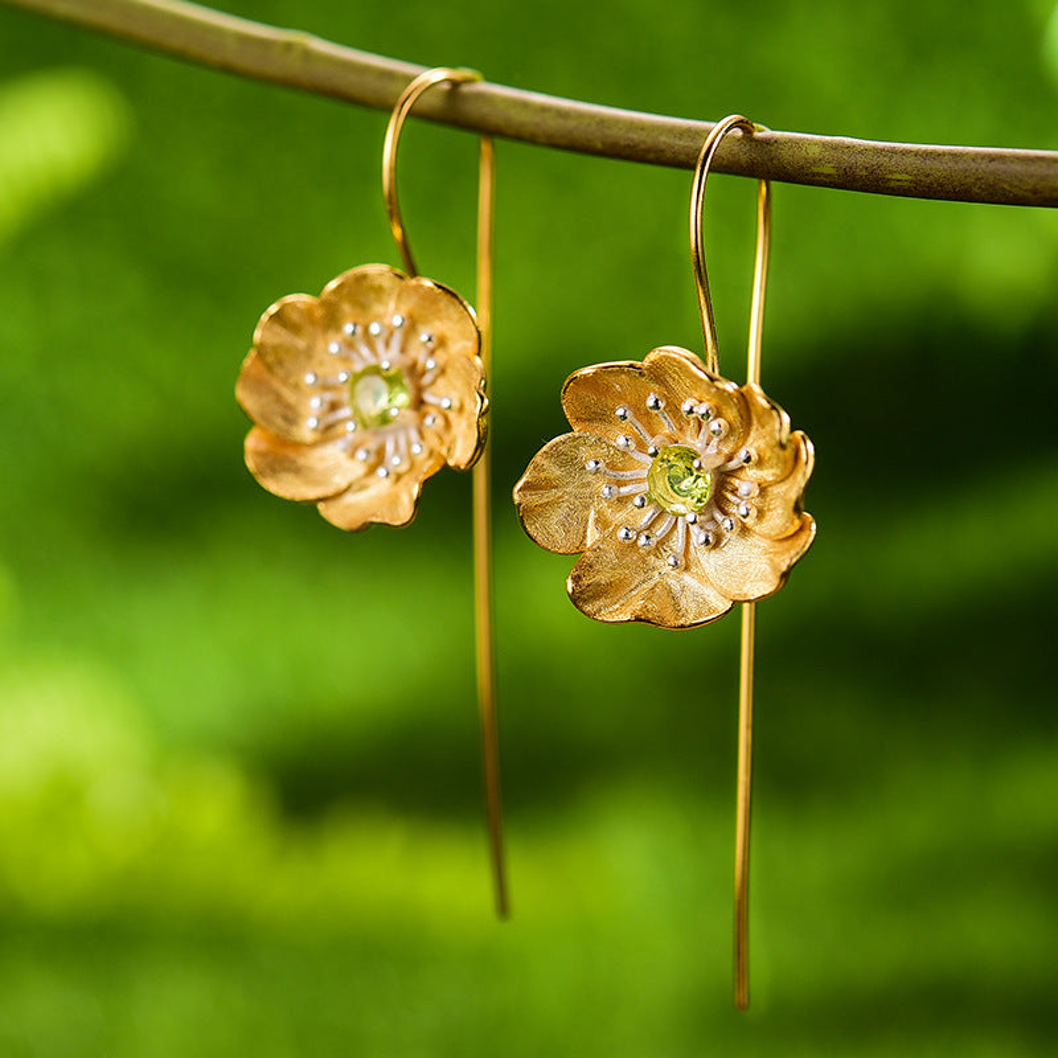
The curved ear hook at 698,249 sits 98 mm from the camera.
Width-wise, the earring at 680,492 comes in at 15 mm.
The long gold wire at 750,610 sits 107 mm from the camera.
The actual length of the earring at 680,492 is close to 47 mm.
